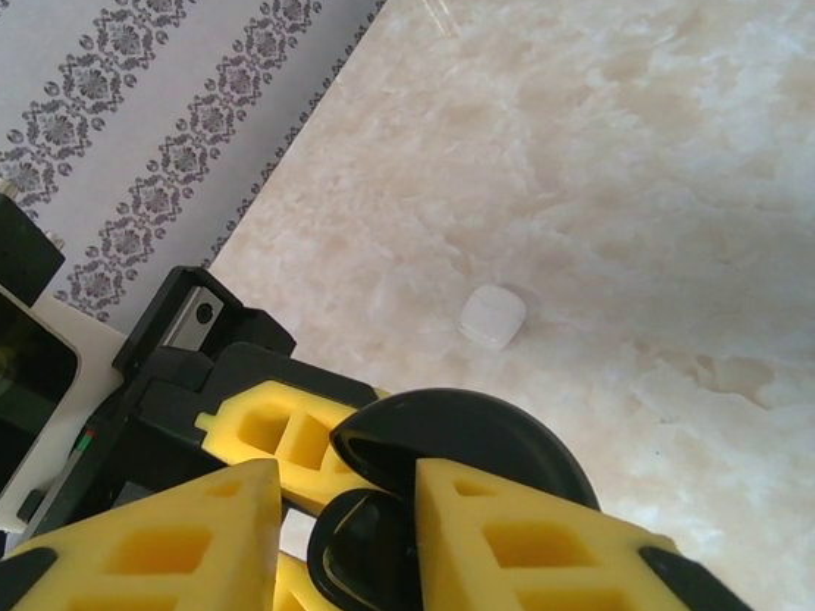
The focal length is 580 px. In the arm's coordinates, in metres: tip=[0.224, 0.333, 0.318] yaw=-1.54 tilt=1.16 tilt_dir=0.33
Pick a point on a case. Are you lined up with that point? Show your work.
Case: pixel (382, 557)
Going straight down, the gripper lands at: (389, 503)
Gap right in the image ≈ -0.002 m
Gap up in the image ≈ -0.009 m
Image right, in the arm's axes = (cos(yaw), sin(yaw)) = (cos(-1.54), sin(-1.54)) = (0.031, -1.000)
Image up, in the arm's axes = (-sin(yaw), cos(yaw)) = (1.000, 0.031)
Move = gap right × image right + gap up × image up = -0.002 × (0.031, -1.000) + (-0.009) × (1.000, 0.031) = (-0.009, 0.002) m
New position = tip + move = (0.224, 0.333) + (-0.009, 0.002) = (0.215, 0.335) m
Length of the move = √((-0.009)² + 0.002²) = 0.009 m
Lined up (within 0.02 m)? 0.009 < 0.02, so yes
